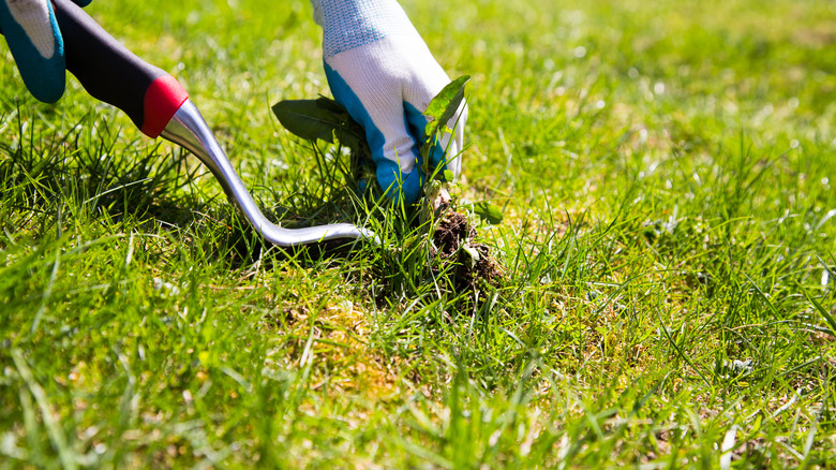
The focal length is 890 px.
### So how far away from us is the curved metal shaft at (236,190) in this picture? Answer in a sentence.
It's about 63.8 cm away.

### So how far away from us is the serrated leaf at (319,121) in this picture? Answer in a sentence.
It's about 72.3 cm away.

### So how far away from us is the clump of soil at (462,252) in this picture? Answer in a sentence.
It's about 67.3 cm away.

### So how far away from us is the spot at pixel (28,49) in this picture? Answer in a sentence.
It's about 61.1 cm away.

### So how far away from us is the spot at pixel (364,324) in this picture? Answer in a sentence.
It's about 63.3 cm away.

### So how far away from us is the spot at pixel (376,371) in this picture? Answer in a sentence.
It's about 60.2 cm away.

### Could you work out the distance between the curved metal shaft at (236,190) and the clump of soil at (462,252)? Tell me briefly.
Best guess: 17.3 cm.

